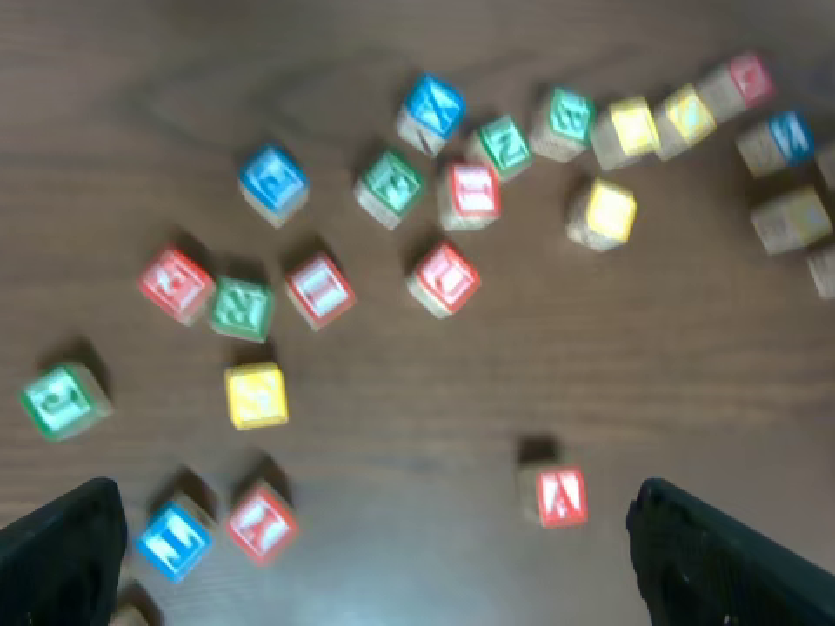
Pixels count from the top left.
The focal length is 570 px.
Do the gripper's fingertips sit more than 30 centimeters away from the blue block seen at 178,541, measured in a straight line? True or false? false
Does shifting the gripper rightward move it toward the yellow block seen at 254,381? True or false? false
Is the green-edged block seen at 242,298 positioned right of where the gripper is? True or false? false
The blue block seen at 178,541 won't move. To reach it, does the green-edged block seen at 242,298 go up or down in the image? down
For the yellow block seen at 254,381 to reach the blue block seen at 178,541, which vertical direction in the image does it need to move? down
